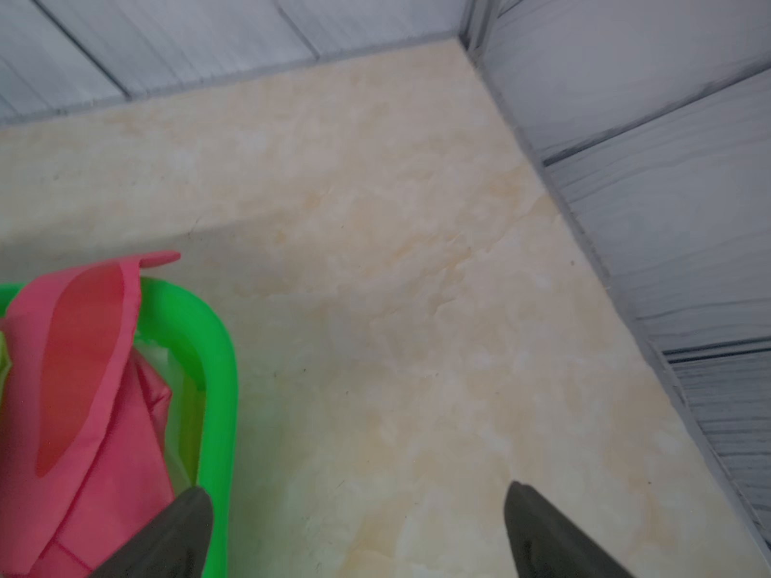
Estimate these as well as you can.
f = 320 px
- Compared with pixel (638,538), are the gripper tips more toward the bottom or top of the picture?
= top
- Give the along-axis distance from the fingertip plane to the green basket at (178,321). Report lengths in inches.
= 3.3
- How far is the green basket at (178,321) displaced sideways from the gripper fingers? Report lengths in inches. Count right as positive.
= -3.8
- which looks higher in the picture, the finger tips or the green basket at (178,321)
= the green basket at (178,321)
